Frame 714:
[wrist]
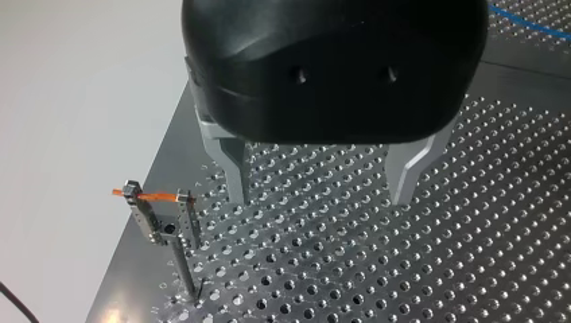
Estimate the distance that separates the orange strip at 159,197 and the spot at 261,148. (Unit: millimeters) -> 226 millimetres.
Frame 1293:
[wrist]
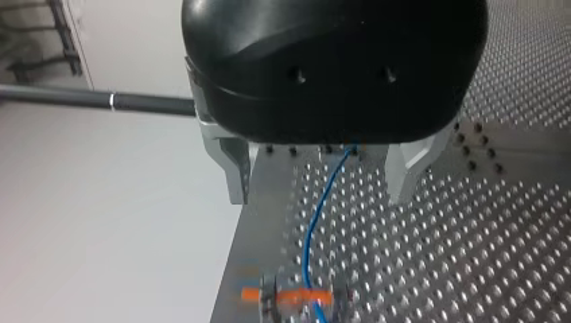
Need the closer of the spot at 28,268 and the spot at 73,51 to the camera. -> The spot at 28,268.
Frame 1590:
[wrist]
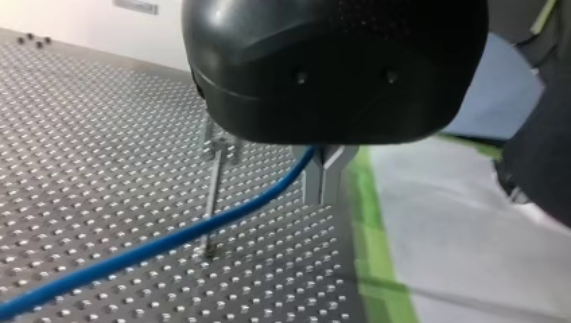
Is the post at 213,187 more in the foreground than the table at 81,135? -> Yep.
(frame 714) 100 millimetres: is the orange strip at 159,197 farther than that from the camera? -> Yep.
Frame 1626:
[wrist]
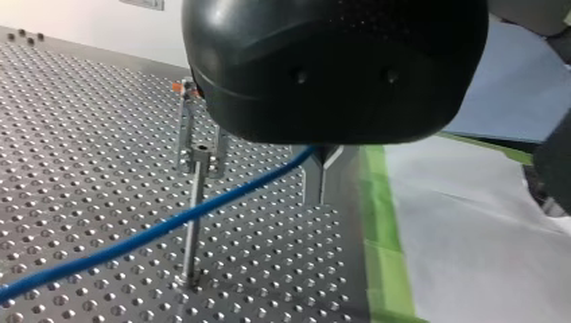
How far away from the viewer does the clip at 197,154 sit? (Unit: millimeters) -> 264 millimetres.
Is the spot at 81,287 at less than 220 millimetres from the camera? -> Nope.
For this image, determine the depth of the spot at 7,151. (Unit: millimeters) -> 413 millimetres.
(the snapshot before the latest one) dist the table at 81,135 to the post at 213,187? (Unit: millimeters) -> 252 millimetres.
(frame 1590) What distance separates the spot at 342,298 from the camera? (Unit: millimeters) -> 383 millimetres.
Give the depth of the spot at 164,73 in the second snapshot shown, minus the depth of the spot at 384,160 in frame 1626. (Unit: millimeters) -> 1240 millimetres.
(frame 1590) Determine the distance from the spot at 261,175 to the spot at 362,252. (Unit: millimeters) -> 163 millimetres.
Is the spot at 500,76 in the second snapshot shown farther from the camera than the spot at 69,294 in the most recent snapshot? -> Yep.
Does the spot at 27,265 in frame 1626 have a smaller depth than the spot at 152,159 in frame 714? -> Yep.
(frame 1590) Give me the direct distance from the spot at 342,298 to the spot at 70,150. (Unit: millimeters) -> 344 millimetres.
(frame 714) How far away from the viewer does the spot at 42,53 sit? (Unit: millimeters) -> 486 millimetres.
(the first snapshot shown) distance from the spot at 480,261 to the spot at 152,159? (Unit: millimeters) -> 331 millimetres.
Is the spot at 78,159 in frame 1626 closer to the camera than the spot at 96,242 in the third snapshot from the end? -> Yep.
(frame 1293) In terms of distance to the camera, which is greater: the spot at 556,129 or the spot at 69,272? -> The spot at 69,272.
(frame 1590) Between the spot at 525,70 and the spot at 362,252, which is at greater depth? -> The spot at 525,70.
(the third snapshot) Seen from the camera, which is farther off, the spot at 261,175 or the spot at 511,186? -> The spot at 511,186.
